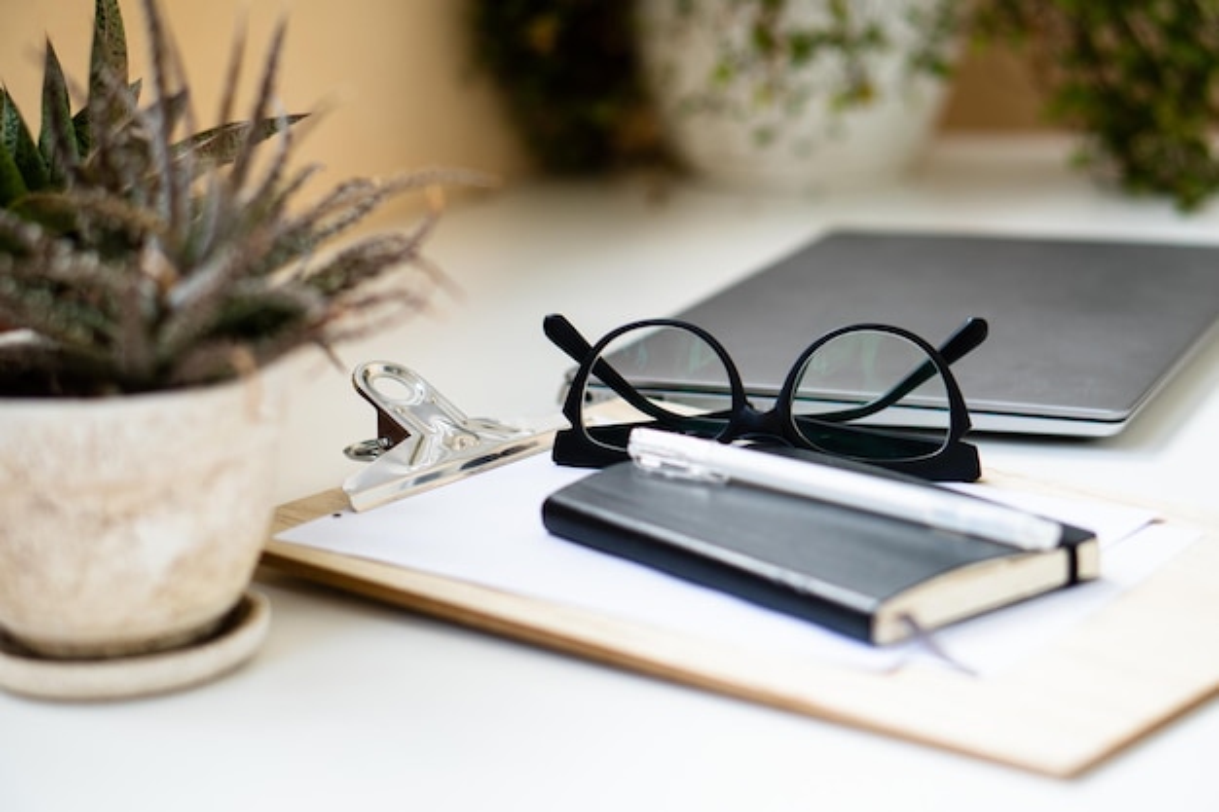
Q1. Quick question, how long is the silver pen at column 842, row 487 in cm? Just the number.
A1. 13.1

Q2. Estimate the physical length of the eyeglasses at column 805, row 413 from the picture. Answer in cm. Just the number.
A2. 14.1

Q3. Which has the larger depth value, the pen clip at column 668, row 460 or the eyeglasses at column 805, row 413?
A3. eyeglasses

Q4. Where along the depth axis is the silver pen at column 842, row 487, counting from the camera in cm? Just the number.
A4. 73.1

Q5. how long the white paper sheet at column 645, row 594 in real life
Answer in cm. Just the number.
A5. 27.4

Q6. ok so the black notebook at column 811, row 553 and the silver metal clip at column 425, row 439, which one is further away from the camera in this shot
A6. silver metal clip

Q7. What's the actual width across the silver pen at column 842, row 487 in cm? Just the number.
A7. 1.0

